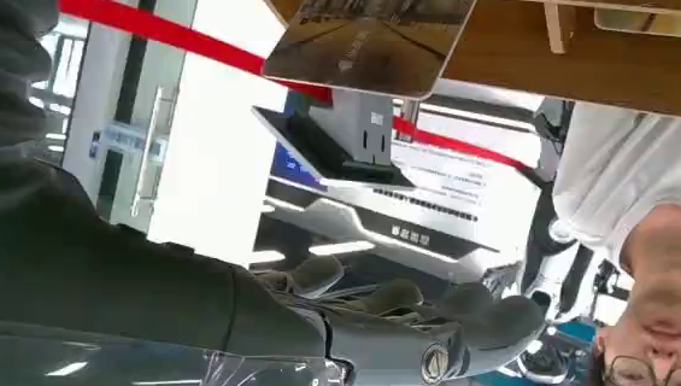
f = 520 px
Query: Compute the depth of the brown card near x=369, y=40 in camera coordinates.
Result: around 0.136 m
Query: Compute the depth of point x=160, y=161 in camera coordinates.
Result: around 3.265 m
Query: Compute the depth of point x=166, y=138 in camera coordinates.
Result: around 3.239 m
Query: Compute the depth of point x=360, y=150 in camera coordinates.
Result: around 1.386 m
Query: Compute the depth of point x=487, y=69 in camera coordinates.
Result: around 0.152 m
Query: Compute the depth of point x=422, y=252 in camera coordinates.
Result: around 7.484 m
